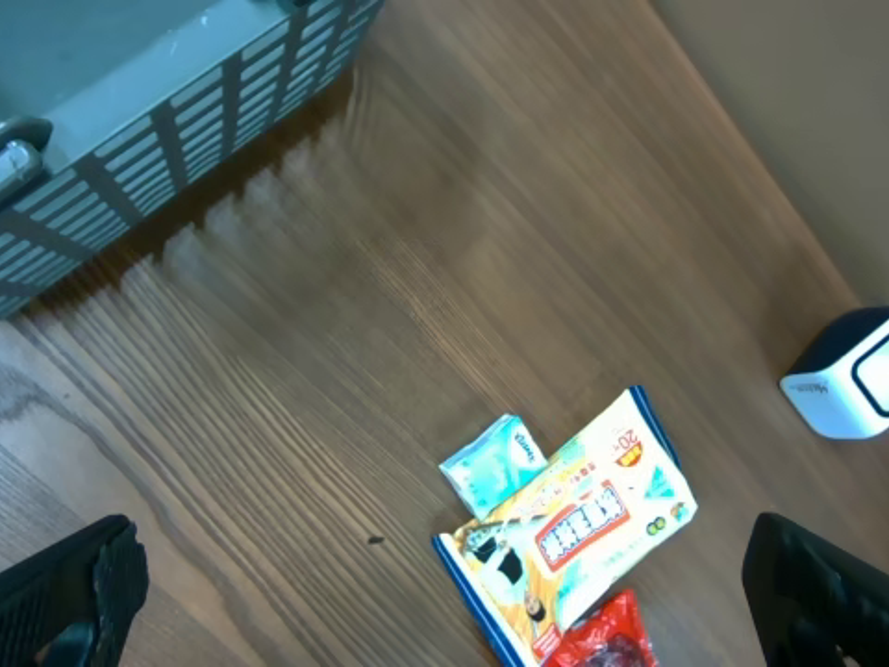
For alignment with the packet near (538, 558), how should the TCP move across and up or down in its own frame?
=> 7.4cm to the right, 30.4cm down
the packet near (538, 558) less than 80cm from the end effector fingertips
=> Yes
